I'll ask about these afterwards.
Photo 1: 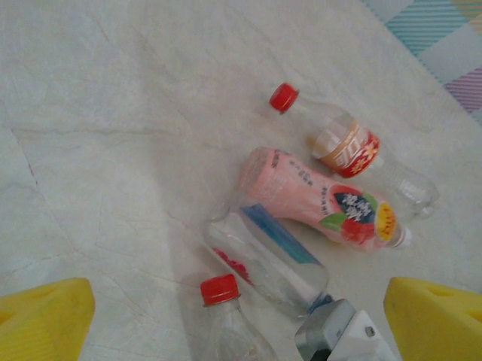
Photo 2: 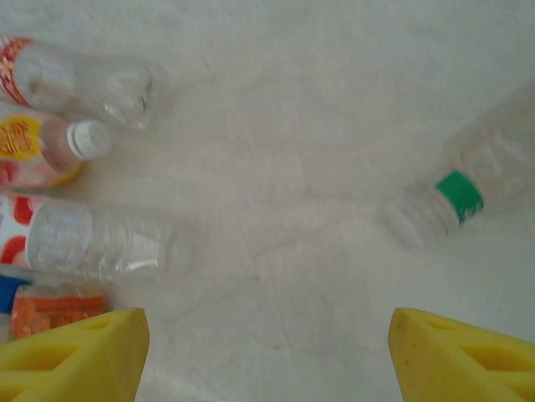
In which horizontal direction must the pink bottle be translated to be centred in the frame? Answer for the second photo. Right.
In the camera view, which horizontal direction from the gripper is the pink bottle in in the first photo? Right.
